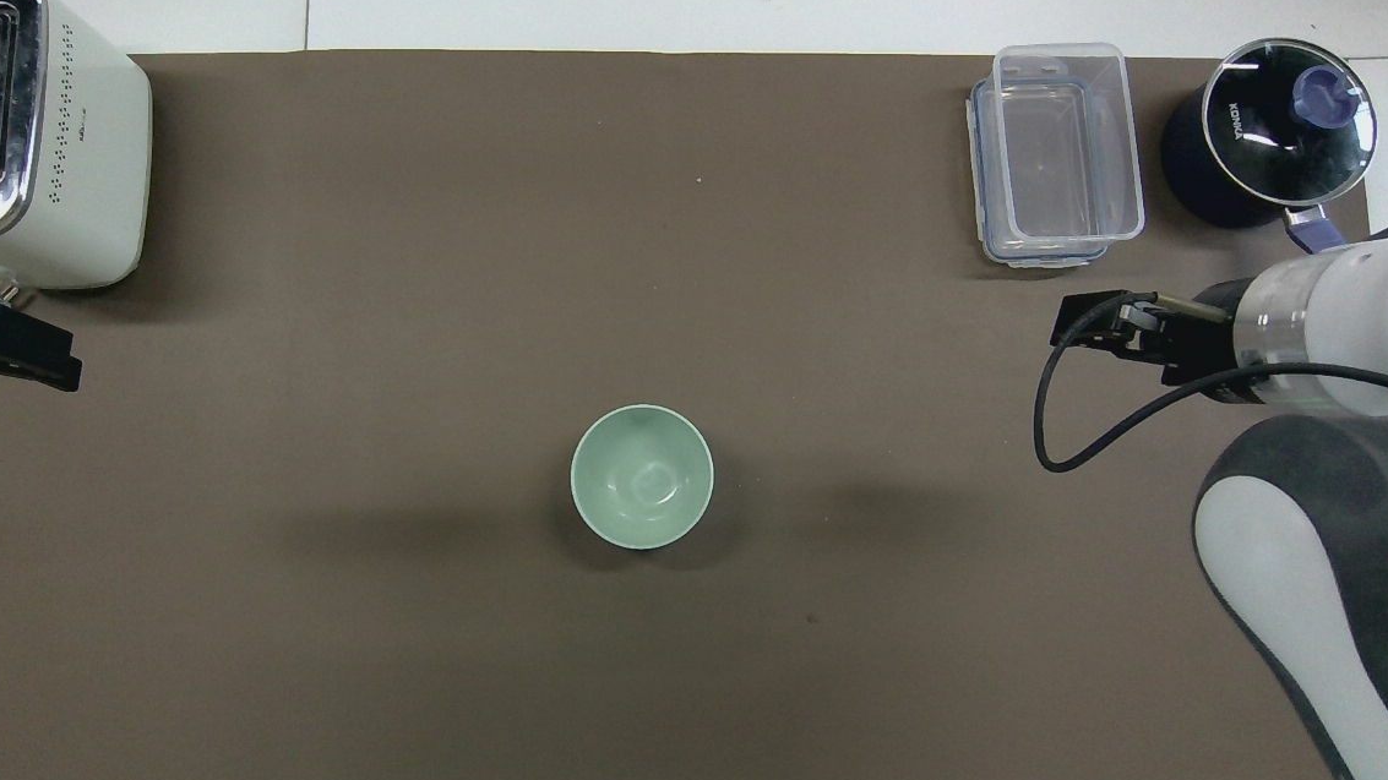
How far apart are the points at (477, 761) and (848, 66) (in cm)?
80.8
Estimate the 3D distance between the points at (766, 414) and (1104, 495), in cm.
35.1
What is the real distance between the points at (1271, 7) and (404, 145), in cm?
94.9
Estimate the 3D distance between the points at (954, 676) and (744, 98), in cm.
63.0
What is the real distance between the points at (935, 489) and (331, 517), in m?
0.61
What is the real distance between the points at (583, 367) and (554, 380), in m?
0.03
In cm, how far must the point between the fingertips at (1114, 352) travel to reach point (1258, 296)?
18.8
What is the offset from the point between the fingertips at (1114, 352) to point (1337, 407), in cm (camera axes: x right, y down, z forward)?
-0.5, 4.1, -21.1
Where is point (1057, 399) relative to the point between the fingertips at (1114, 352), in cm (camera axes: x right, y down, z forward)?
6.5, 3.4, 22.4
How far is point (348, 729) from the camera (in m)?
0.82
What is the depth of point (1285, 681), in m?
0.34
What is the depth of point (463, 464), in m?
0.85
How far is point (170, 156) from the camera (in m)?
0.89
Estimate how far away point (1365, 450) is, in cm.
31.9
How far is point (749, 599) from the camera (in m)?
0.84
